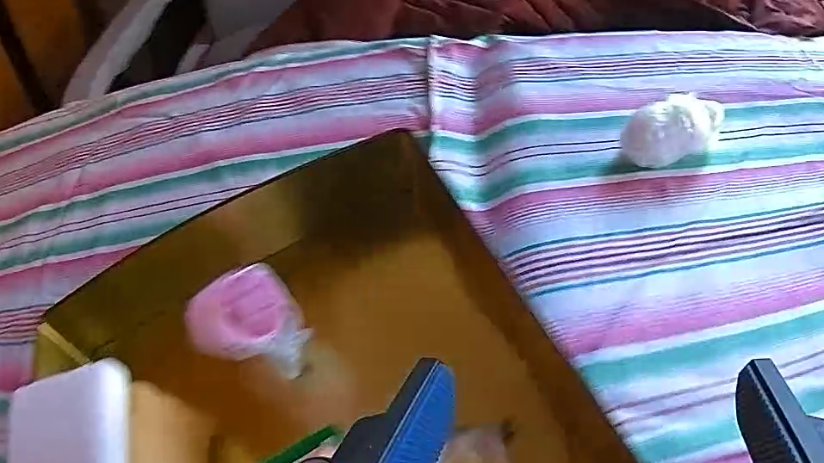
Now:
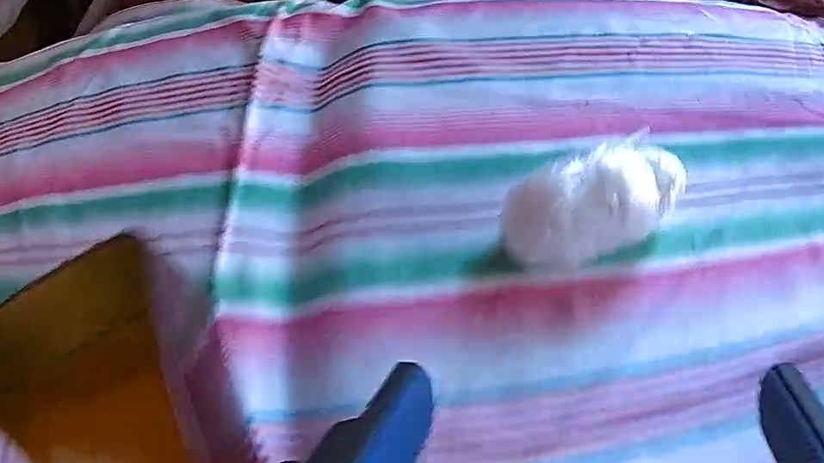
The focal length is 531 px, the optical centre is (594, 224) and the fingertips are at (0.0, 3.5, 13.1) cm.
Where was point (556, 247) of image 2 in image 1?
[656, 150]
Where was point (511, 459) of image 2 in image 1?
[644, 267]
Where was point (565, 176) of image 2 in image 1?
[656, 110]
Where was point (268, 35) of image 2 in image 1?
[430, 56]
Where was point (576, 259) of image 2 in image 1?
[667, 158]
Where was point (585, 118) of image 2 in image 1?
[655, 96]
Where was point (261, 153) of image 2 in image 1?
[445, 121]
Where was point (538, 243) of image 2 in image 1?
[645, 147]
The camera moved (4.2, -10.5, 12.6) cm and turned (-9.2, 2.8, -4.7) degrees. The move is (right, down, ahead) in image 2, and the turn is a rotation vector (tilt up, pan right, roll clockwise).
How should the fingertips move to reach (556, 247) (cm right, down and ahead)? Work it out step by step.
Match in image 1: (656, 150)
Lens distortion: small
Without the rotation = (656, 150) rotated by (9.2, -2.8, 4.7) degrees = (641, 65)
Parallax in y = 65 - 247 = -182 px
Pixels from centre = 65 - 224 = -159 px
Depth = (focal length · move down - pixels from centre · move ahead) / parallax = (531 · (-10.5) - (-159) · 12.6) / (-182) = (-5575.5 - (-2003.4)) / (-182) = -3572.1 / (-182) = 19.6 cm
Right of the camera = (x - centre x) · depth / focal length = (556 - 594) · 19.6 / 531 = -1.4 cm
Down from the camera = (y - centre y) · depth / focal length = (247 - 224) · 19.6 / 531 = 0.8 cm
From the fingertips = (right, down, depth) - fingertips = (-1.4, 0.8, 19.6) - (0.0, 3.5, 13.1) = (-1.4, -2.7, 6.5) cm
Between the fingers? no
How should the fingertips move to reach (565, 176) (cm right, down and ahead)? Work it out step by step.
Match in image 1: (656, 110)
Lens distortion: small
Without the rotation = (656, 110) rotated by (9.2, -2.8, 4.7) degrees = (645, 22)
Parallax in y = 22 - 176 = -154 px
Pixels from centre = 22 - 224 = -202 px
Depth = (focal length · move down - pixels from centre · move ahead) / parallax = (531 · (-10.5) - (-202) · 12.6) / (-154) = (-5575.5 - (-2545.2)) / (-154) = -3030.3 / (-154) = 19.7 cm
Right of the camera = (x - centre x) · depth / focal length = (565 - 594) · 19.7 / 531 = -1.1 cm
Down from the camera = (y - centre y) · depth / focal length = (176 - 224) · 19.7 / 531 = -1.8 cm
From the fingertips = (right, down, depth) - fingertips = (-1.1, -1.8, 19.7) - (0.0, 3.5, 13.1) = (-1.1, -5.3, 6.6) cm
Between the fingers? no
